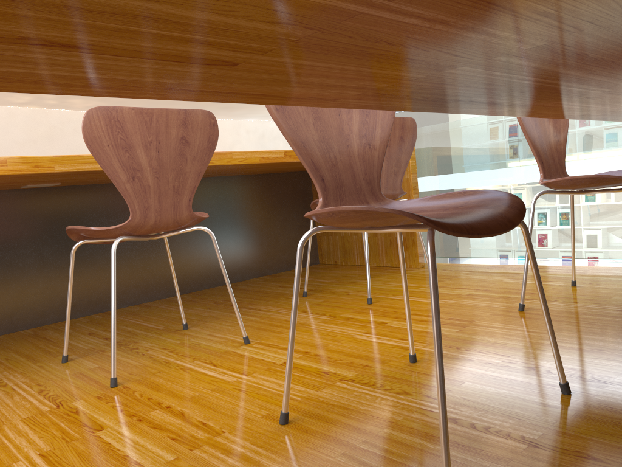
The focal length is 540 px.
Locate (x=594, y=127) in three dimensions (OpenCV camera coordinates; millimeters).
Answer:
(1162, -432, 2209)

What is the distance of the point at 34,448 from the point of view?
1023 millimetres

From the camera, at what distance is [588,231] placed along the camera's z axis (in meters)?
2.27

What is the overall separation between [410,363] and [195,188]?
76 cm

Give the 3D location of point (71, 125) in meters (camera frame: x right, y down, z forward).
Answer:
(-4.61, -2.08, 10.38)

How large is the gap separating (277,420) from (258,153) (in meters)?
1.19

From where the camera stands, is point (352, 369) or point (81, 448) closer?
point (81, 448)

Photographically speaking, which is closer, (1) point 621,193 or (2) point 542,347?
(2) point 542,347

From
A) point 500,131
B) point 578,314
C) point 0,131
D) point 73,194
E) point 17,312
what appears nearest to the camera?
point 578,314

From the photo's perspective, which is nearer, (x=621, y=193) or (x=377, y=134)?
(x=377, y=134)

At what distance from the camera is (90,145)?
132cm

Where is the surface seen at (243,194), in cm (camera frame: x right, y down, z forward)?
(-36, -20, 286)

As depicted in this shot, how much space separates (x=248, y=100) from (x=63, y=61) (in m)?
0.29

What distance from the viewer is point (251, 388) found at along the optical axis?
4.04 feet

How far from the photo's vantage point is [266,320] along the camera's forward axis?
1.90 meters

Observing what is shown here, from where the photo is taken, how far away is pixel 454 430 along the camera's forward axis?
36.5 inches

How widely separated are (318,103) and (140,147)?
769 millimetres

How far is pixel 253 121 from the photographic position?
1334cm

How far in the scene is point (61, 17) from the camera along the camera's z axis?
1.12 feet

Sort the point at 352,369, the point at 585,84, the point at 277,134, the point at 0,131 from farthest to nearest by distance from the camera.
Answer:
the point at 277,134
the point at 0,131
the point at 352,369
the point at 585,84

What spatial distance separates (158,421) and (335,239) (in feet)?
6.86

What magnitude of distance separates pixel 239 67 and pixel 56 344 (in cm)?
164

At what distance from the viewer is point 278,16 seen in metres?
0.38
